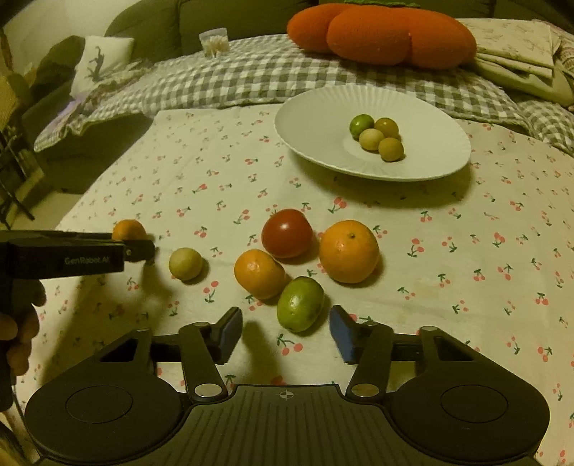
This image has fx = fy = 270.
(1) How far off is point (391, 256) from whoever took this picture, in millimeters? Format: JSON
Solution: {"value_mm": 190}
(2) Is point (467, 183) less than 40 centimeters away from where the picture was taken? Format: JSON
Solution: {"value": true}
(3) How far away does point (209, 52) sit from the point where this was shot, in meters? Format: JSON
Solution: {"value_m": 0.51}
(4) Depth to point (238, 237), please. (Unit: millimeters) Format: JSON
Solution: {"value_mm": 224}
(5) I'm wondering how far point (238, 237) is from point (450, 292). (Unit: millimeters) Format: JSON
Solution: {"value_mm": 172}
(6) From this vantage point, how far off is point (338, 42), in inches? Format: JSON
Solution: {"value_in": 12}
